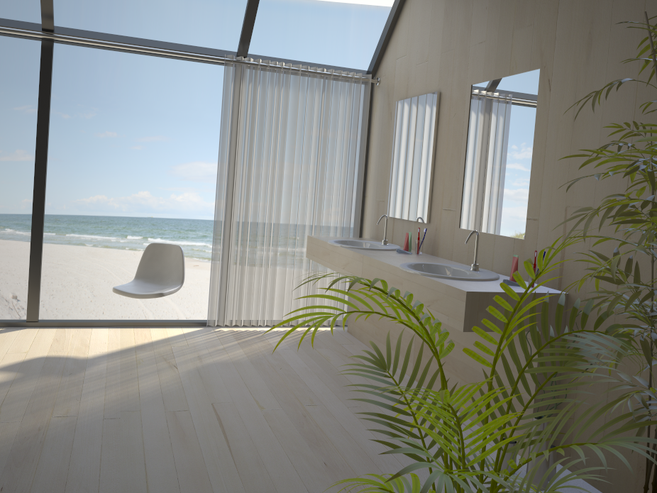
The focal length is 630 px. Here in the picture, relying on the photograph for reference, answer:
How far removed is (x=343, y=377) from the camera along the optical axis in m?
3.95

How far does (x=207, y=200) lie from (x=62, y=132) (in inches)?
137

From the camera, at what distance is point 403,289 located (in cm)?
328

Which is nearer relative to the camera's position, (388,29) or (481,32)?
(481,32)

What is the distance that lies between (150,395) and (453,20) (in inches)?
114

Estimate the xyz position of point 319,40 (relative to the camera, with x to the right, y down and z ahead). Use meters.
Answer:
(-0.21, -4.92, 14.75)

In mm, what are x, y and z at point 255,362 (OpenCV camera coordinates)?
(-474, 750, 4112)

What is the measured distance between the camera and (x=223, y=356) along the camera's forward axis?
420 cm

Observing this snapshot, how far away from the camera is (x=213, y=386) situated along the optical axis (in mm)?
3590

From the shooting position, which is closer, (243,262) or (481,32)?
(481,32)

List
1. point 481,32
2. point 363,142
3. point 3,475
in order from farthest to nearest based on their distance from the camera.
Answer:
1. point 363,142
2. point 481,32
3. point 3,475

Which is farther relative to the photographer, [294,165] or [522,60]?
[294,165]

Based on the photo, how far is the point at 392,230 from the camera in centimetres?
472

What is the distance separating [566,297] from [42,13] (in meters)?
3.83

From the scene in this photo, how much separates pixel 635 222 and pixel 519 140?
1655 mm

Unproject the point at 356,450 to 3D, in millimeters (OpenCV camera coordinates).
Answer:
(127, 918, 2875)

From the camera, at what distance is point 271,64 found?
15.8ft

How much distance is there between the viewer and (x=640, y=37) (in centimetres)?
249

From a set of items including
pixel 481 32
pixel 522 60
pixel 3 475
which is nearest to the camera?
pixel 3 475

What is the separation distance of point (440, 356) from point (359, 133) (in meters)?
3.89

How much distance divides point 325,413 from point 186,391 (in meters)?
0.78

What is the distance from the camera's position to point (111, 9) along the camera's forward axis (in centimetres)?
1386

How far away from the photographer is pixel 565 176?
2.90m
